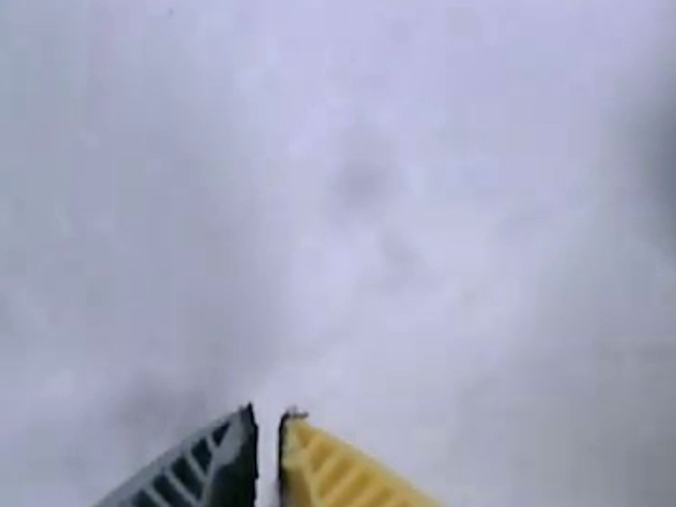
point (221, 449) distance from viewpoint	11.4 centimetres.
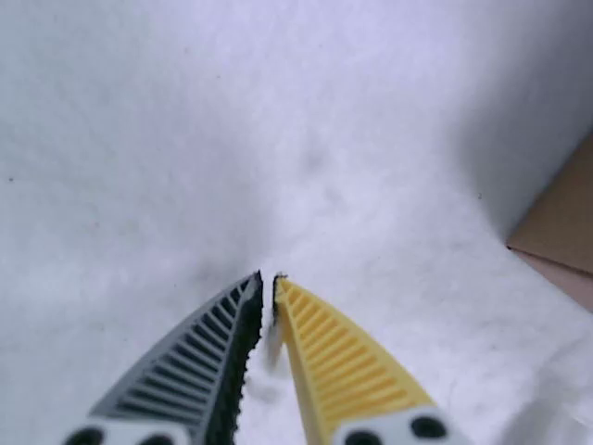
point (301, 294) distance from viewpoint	11.6 centimetres.
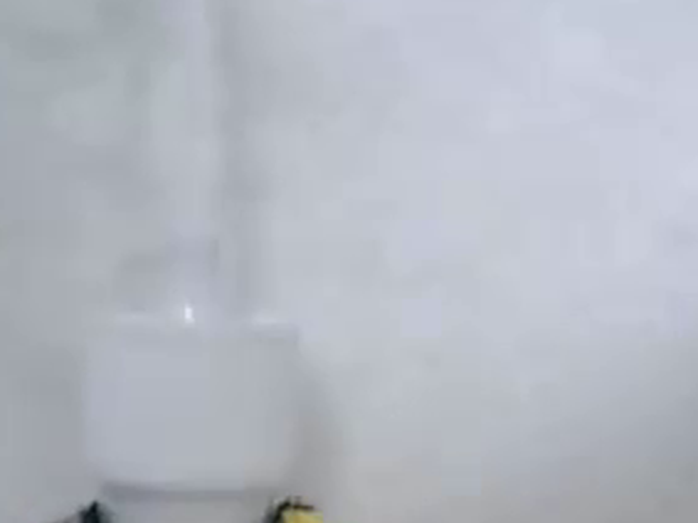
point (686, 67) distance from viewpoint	13.6 centimetres.
